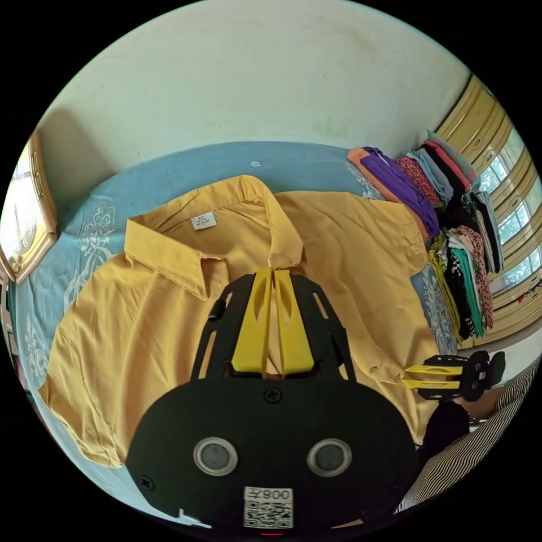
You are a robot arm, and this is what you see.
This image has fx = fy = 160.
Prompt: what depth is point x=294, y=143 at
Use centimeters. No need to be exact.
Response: Close to 41 centimeters.

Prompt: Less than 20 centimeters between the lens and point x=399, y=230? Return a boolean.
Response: False

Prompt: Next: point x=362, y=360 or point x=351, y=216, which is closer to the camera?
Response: Point x=362, y=360.

